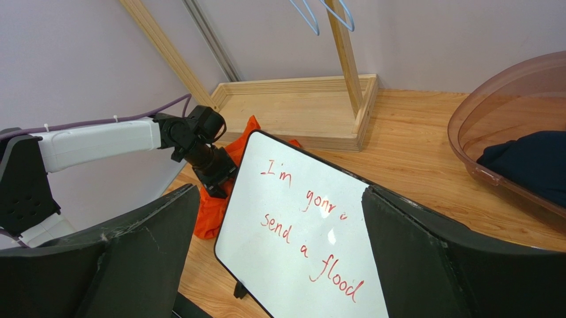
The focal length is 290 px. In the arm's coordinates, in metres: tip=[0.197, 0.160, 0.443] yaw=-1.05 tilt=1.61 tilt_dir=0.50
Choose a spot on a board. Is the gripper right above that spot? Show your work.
Board: pixel (293, 247)
Spot straight below the gripper: below the picture
Gap right in the picture ~ -0.097 m
Gap up in the picture ~ 0.122 m
Picture right, in the arm's axes = (cos(yaw), sin(yaw)) = (cos(-1.05), sin(-1.05)) = (0.498, -0.867)
Picture up, in the arm's axes = (-sin(yaw), cos(yaw)) = (0.867, 0.498)
Move = gap right * picture right + gap up * picture up = -0.097 * (0.498, -0.867) + 0.122 * (0.867, 0.498) = (0.057, 0.145) m
New position = tip + move = (0.197, 0.160) + (0.057, 0.145) = (0.254, 0.305) m
Length of the move = sqrt(0.057**2 + 0.145**2) = 0.156 m
Lined up (within 0.02 m)? 0.156 >= 0.02, so no
